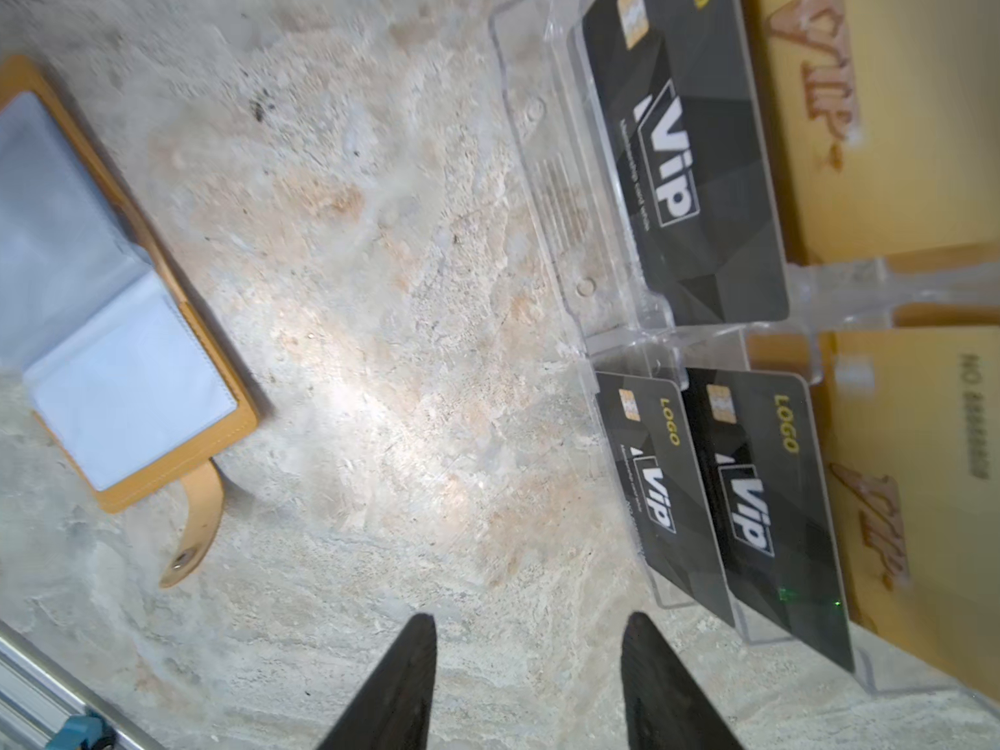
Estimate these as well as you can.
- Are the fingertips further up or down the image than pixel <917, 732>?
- The fingertips are further up in the image.
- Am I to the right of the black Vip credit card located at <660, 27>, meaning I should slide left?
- no
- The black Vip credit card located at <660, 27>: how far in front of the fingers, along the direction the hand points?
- 71 mm ahead.
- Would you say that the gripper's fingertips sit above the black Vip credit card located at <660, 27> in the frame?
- No.
